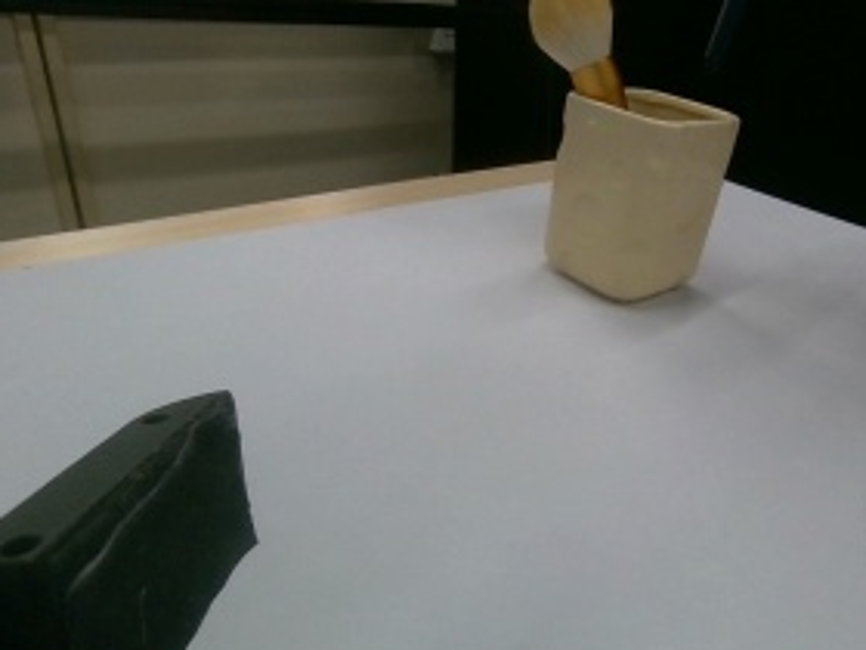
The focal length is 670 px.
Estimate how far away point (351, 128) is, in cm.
170.3
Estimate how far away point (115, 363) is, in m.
0.297
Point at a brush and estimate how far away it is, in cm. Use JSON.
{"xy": [573, 41], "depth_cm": 36.0}
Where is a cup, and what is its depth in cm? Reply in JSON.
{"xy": [641, 156], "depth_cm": 35.9}
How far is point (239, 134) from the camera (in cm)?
151.3
